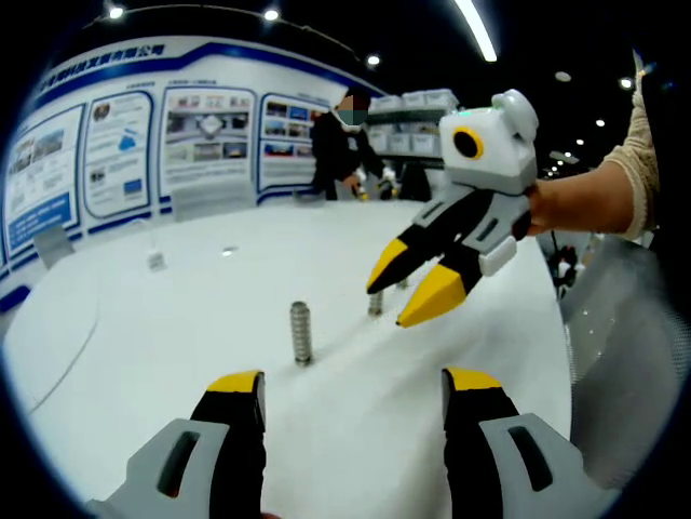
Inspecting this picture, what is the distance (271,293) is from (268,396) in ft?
0.535

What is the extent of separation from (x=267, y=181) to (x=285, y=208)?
1.452m

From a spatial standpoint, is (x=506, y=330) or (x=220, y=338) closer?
(x=220, y=338)

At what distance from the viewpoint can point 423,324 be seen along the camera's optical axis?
0.791 ft

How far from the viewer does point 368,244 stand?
0.521 meters

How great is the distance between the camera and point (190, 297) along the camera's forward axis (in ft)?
0.850

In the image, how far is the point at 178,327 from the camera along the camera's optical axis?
0.201 metres

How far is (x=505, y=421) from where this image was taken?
0.168ft

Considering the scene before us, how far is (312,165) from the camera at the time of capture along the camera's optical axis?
2617mm

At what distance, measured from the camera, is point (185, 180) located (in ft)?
5.104

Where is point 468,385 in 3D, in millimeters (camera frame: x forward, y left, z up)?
(81, -52, -53)

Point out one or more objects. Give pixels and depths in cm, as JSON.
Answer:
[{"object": "spring", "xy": [301, 331], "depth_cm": 17.0}]

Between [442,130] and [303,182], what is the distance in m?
2.681

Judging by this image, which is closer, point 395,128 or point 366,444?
point 366,444

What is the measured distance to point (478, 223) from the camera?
149 millimetres

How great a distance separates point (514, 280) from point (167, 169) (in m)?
2.314

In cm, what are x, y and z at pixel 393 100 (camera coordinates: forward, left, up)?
(220.7, -53.8, 199.3)

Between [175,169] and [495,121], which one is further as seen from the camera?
[175,169]
